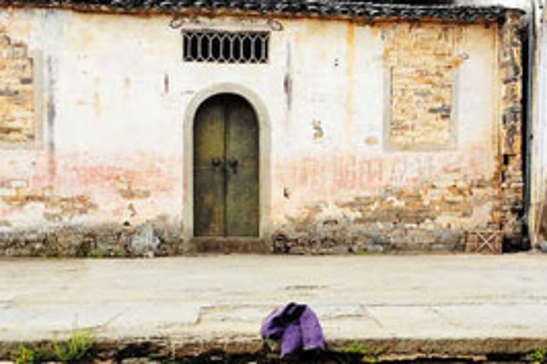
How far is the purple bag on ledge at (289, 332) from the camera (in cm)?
472.7
